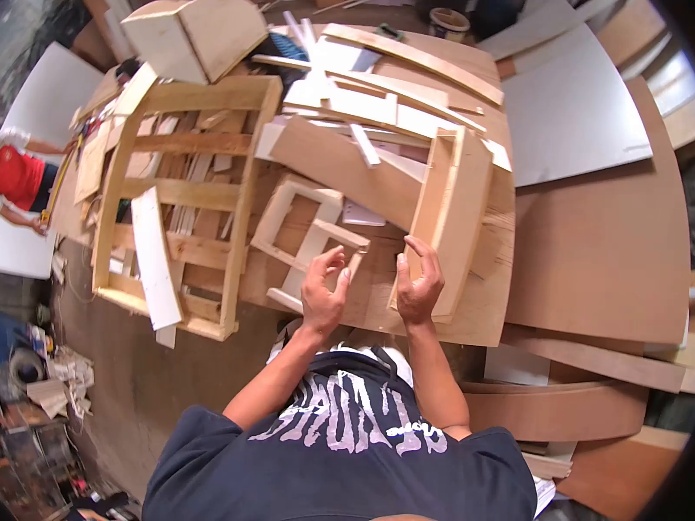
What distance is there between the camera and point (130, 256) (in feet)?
2.363

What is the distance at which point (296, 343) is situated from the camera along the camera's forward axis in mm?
431

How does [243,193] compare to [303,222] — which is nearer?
[243,193]

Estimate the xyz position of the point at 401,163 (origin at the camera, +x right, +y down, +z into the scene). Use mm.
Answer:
(142, -245, 639)

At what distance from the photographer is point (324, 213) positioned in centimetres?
72.2

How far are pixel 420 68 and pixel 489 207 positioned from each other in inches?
23.11

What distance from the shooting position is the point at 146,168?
29.80 inches

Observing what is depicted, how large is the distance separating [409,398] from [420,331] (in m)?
0.128

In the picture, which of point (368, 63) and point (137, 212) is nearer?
point (137, 212)

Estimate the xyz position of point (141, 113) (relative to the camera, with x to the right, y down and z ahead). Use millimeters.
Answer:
(-703, -511, 609)

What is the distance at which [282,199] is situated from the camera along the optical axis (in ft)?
2.186

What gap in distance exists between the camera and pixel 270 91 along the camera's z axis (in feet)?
2.091

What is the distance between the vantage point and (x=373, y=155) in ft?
1.943

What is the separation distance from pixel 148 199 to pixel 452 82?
115.9 cm

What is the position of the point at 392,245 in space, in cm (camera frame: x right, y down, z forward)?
(12.7, -4.2, 75.4)

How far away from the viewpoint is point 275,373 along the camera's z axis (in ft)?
1.298

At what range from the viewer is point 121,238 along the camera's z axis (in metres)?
0.704

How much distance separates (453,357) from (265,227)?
116.2 cm

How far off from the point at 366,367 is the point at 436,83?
3.119 ft

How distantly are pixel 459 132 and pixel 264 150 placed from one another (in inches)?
18.94
